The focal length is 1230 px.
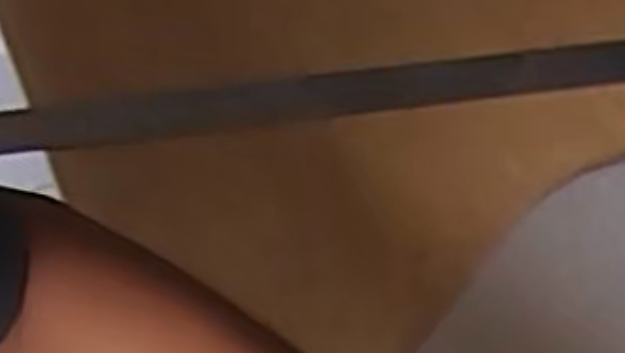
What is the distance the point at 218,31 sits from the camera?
2.127ft

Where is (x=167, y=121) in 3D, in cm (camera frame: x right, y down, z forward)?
(-6.9, -2.6, 58.3)

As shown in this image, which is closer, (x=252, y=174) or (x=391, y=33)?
(x=252, y=174)

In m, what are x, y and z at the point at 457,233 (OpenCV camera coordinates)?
(0.061, 0.024, 0.516)

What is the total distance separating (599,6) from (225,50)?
0.196 meters

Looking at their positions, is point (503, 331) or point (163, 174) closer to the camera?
point (503, 331)

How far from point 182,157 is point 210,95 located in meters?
0.050

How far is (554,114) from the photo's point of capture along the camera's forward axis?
1.872 ft

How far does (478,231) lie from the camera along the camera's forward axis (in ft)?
1.691

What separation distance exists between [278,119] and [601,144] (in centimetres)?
14.9

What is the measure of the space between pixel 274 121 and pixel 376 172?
6.4cm

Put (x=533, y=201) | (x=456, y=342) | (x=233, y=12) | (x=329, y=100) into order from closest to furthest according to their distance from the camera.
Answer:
(x=456, y=342) < (x=533, y=201) < (x=329, y=100) < (x=233, y=12)

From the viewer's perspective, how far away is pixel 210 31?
25.55 inches

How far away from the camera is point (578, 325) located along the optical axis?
1.584 ft

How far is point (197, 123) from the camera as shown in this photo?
1.911 feet

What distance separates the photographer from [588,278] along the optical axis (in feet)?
1.637

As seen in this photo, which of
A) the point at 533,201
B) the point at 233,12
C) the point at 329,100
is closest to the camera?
the point at 533,201

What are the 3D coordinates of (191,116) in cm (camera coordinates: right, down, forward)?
(-5.8, -2.9, 58.6)

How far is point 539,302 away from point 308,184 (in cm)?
11.4

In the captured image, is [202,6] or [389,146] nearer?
[389,146]

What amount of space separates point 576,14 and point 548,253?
183 mm

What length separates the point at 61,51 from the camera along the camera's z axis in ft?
2.108

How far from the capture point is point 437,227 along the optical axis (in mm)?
518
